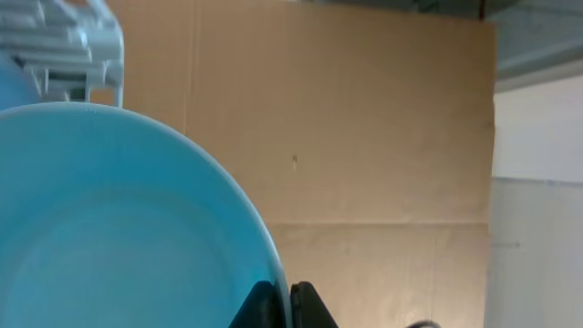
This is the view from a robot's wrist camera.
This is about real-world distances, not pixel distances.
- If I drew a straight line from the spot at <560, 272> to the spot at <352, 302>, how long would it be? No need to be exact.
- 2.22 m.
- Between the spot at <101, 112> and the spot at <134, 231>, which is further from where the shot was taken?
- The spot at <134, 231>.
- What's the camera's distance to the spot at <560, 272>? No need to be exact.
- 2.29 m.
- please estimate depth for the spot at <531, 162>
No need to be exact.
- 2.20 m.
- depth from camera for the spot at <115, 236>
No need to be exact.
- 0.13 m.
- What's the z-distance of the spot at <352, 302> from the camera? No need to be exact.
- 0.71 m.
